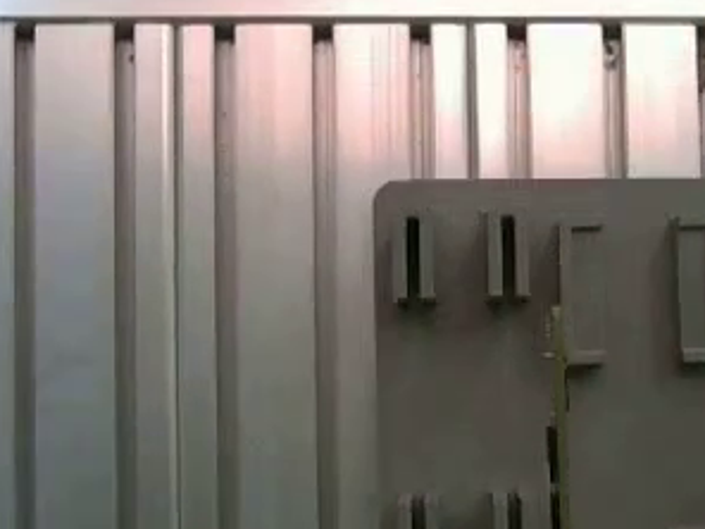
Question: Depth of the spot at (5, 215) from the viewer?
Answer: Approx. 405 millimetres

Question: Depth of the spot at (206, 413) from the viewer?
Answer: Approx. 386 millimetres

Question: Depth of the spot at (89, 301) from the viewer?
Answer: Approx. 397 millimetres

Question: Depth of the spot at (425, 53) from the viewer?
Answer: Approx. 400 millimetres

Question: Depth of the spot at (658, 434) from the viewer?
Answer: Approx. 358 millimetres

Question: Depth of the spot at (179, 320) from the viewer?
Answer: Approx. 393 millimetres

